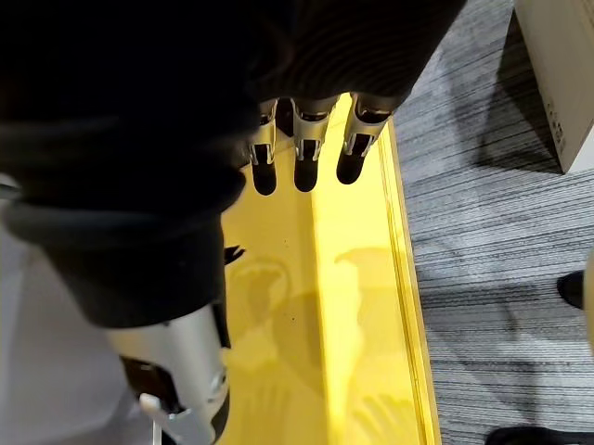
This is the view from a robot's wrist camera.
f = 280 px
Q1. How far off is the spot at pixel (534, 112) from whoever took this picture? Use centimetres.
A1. about 47.7cm

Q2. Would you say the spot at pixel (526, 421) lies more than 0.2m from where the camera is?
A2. yes

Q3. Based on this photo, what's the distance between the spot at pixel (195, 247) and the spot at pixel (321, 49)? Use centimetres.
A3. about 5.0cm

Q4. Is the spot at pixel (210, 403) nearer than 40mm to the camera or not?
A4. no

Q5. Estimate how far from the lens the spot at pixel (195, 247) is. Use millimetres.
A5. about 62mm

